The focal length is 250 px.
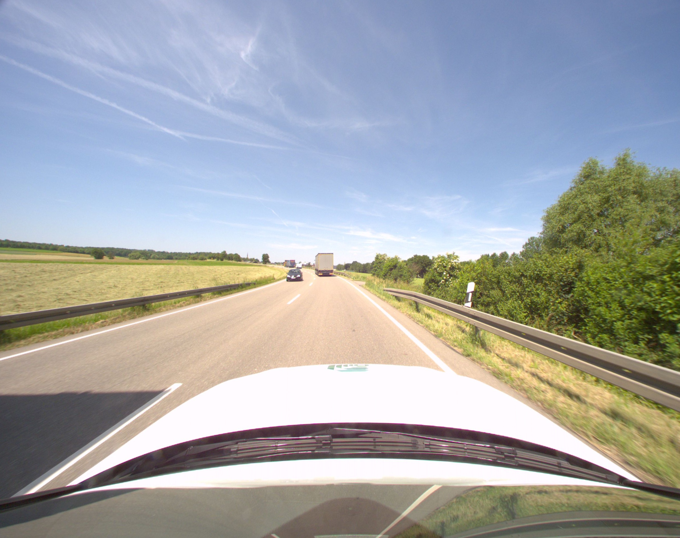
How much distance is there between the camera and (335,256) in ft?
139

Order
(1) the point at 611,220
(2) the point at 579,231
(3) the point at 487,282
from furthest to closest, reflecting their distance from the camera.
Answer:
(2) the point at 579,231, (1) the point at 611,220, (3) the point at 487,282

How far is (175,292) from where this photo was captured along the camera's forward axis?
11.1 meters

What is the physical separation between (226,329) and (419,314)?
5425mm

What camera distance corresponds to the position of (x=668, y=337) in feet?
16.5

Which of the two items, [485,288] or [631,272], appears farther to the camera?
[485,288]

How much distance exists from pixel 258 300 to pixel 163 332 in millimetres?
6460

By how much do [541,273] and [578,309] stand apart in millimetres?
2034

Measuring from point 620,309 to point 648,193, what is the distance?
28.1 m

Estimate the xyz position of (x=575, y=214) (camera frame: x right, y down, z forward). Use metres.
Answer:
(23.38, -5.26, 25.73)

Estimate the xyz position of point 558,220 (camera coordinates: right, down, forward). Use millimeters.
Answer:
(22885, -4910, 27221)

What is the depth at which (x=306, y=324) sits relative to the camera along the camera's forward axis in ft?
23.0

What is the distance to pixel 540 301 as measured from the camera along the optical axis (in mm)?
9295

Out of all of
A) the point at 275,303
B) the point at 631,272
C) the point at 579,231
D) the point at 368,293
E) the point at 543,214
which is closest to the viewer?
the point at 631,272

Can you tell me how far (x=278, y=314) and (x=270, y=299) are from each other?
4599 millimetres

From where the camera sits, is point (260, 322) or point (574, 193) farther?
point (574, 193)

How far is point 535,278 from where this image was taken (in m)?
9.87

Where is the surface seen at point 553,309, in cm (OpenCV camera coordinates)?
(678, 136, 826)

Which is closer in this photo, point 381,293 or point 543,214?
point 381,293

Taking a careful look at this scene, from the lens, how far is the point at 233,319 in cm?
801

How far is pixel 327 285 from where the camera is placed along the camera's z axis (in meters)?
22.1

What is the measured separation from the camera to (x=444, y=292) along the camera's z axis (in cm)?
1737

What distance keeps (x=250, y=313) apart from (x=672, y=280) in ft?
36.7
